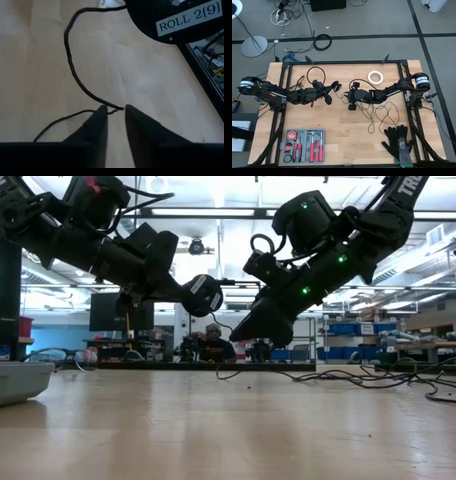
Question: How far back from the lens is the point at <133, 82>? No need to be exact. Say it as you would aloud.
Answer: Twenty-four centimetres.

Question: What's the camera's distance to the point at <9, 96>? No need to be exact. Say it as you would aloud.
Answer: Fourteen centimetres.

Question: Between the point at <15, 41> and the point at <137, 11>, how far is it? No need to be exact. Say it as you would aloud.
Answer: Fifteen centimetres.

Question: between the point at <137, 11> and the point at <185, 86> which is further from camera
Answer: The point at <185, 86>.

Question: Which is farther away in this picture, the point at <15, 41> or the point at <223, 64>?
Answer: The point at <223, 64>.

